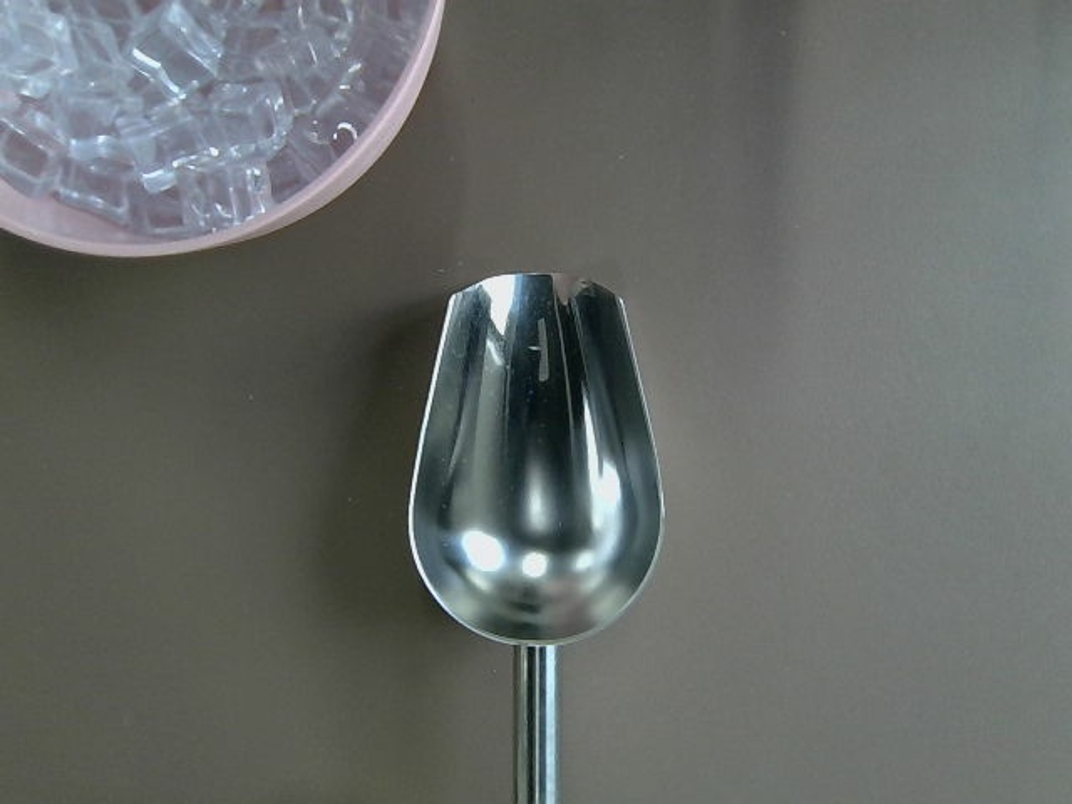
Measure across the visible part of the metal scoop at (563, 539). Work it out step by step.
Real size ≈ 9.5 cm
Edge pixels: (411, 539), (659, 539)
Size in the image = 659 - 411 = 248 px
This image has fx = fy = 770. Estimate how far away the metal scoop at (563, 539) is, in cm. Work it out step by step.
Distance from the camera = focal length · real size / size in the image = 770 · 9.5 / 248 = 29.5 cm
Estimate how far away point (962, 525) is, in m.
0.330
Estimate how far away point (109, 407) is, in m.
0.340
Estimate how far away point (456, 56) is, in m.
0.326
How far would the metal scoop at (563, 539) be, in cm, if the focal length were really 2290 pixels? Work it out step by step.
Distance from the camera = focal length · real size / size in the image = 2290 · 9.5 / 248 = 87.7 cm
